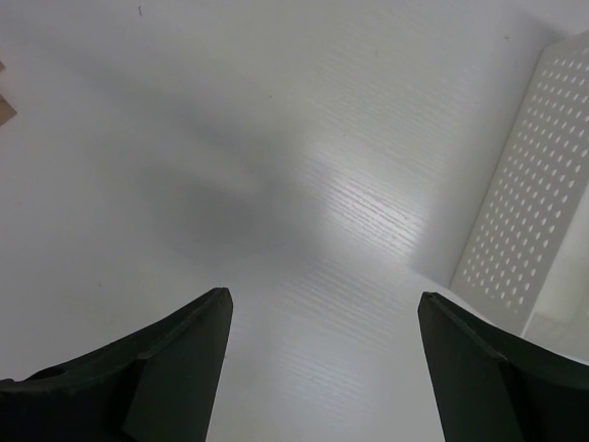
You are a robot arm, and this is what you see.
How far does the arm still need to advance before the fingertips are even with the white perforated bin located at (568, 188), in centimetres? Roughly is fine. around 9 cm
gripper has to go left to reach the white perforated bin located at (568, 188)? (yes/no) no
